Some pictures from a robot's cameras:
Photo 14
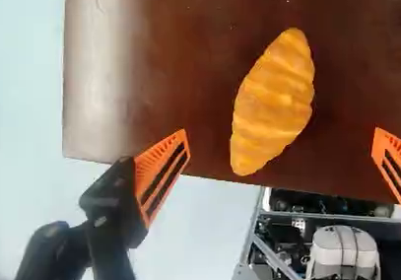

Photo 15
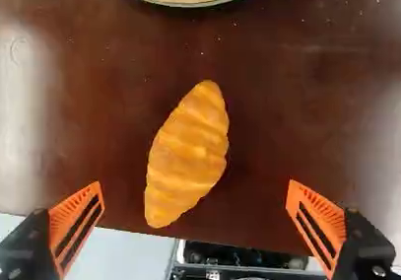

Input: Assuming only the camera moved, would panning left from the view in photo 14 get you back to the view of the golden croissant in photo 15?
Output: No
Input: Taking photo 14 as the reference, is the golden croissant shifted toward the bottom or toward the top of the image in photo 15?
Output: Toward the bottom
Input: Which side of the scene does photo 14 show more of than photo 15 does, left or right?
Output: Left
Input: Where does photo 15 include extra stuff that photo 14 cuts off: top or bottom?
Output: Top
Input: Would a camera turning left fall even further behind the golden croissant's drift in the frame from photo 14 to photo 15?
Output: No
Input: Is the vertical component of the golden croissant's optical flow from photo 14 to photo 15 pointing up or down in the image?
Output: Down
